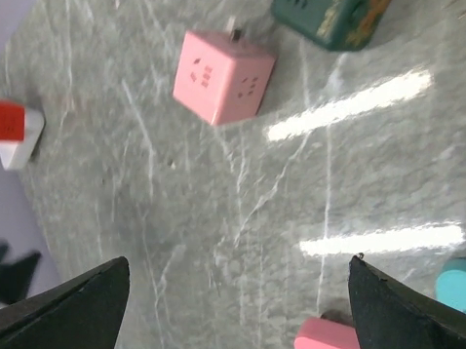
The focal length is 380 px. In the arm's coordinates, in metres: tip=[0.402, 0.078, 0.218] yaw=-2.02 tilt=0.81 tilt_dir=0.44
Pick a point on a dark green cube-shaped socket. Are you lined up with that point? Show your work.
Dark green cube-shaped socket: pixel (336, 17)
Where the gripper would land if lowered straight down: (414, 163)
Error right in the image: about -0.043 m
Error up in the image: about 0.099 m
Image right, in the arm's axes = (cos(yaw), sin(yaw)) = (cos(-2.02), sin(-2.02)) = (-0.434, -0.901)
Image up, in the arm's axes = (-sin(yaw), cos(yaw)) = (0.901, -0.434)
Move = error right * image right + error up * image up = -0.043 * (-0.434, -0.901) + 0.099 * (0.901, -0.434) = (0.108, -0.004) m
Goal = tip + move = (0.402, 0.078) + (0.108, -0.004) = (0.510, 0.074) m
Length of the move = sqrt(0.108^2 + (-0.004)^2) = 0.108 m
Lined up (within 0.02 m)? 0.108 >= 0.02, so no
